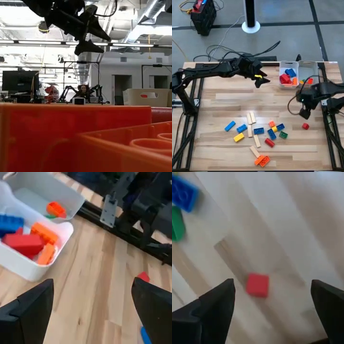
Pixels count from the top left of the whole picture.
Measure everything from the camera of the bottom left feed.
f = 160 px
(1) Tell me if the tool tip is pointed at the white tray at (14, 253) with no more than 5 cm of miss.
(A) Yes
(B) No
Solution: B
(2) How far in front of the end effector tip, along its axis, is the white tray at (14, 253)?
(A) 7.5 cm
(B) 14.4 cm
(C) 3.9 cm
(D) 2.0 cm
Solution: B
